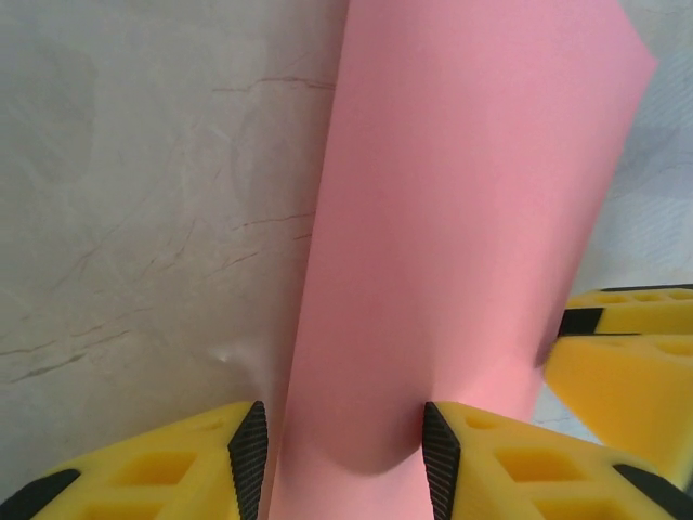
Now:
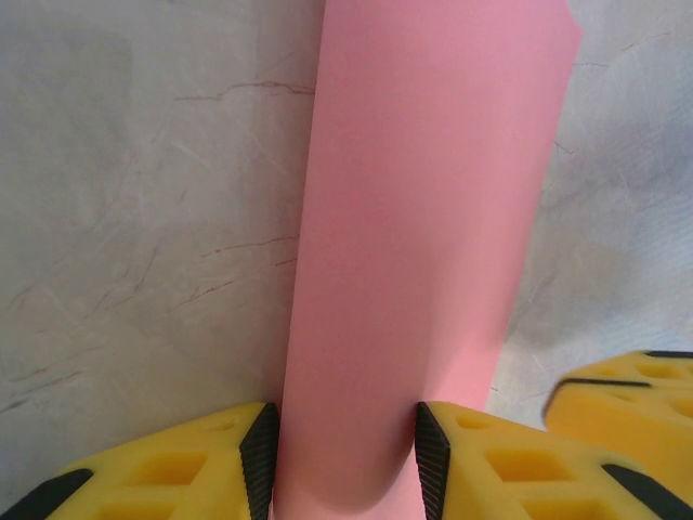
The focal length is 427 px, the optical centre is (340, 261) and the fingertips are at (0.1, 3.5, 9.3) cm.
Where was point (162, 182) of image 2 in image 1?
[201, 161]
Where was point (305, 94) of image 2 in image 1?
[318, 88]
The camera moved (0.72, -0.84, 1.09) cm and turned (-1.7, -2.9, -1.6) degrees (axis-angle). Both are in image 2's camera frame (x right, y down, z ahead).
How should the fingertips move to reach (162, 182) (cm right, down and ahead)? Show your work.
In image 1: (201, 161)
Lens distortion: small
With the camera's turn undone = (201, 161) rotated by (1.7, 2.9, 1.6) degrees = (227, 146)
Disparity in x = 227 - 162 = 65 px
Pixels from centre = 227 - 340 = -113 px
Depth = (focal length × move right - pixels from centre × move ahead) / disparity = (427 × 0.72 - (-113) × 1.09) / 65 = (307.44 - (-123.17)) / 65 = 430.61 / 65 = 6.6 cm
Right of the camera = (x - centre x) × depth / focal length = (162 - 340) × 6.6 / 427 = -2.8 cm
Down from the camera = (y - centre y) × depth / focal length = (182 - 261) × 6.6 / 427 = -1.2 cm
From the fingertips = (right, down, depth) - fingertips = (-2.8, -1.2, 6.6) - (0.1, 3.5, 9.3) = (-2.9, -4.7, -2.7) cm
Would closing now pinch that exact spot? no
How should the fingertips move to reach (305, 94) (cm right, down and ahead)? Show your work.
In image 1: (318, 88)
Lens distortion: small
With the camera's turn undone = (318, 88) rotated by (1.7, 2.9, 1.6) degrees = (345, 73)
Disparity in x = 345 - 305 = 40 px
Pixels from centre = 345 - 340 = 5 px
Depth = (focal length × move right - pixels from centre × move ahead) / disparity = (427 × 0.72 - 5 × 1.09) / 40 = (307.44 - 5.45) / 40 = 301.99 / 40 = 7.5 cm
Right of the camera = (x - centre x) × depth / focal length = (305 - 340) × 7.5 / 427 = -0.6 cm
Down from the camera = (y - centre y) × depth / focal length = (94 - 261) × 7.5 / 427 = -2.9 cm
From the fingertips = (right, down, depth) - fingertips = (-0.6, -2.9, 7.5) - (0.1, 3.5, 9.3) = (-0.7, -6.4, -1.8) cm
Would closing now pinch that exact spot? no
